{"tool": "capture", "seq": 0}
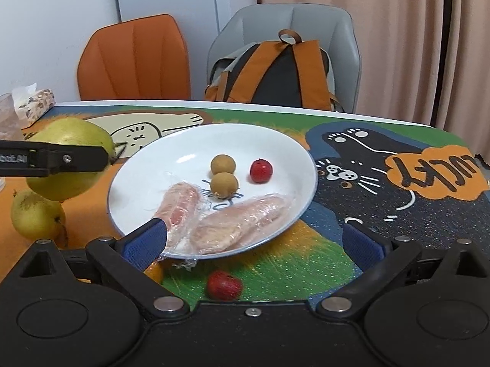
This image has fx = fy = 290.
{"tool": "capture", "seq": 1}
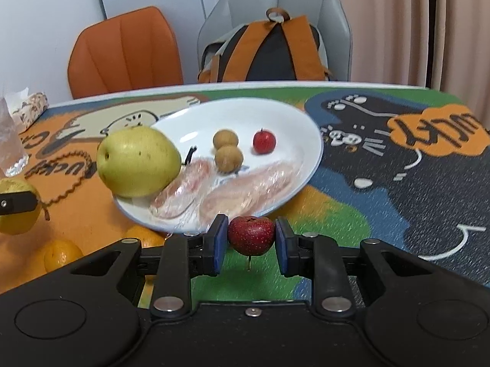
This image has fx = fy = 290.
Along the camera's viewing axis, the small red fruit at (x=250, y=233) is 12.3 cm out.
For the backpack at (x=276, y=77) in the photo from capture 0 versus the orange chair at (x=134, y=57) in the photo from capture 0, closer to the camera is the backpack.
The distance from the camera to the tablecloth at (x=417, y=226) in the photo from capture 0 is 24.3 cm.
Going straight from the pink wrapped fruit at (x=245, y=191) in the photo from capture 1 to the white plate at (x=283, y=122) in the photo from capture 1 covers 12.2 cm.
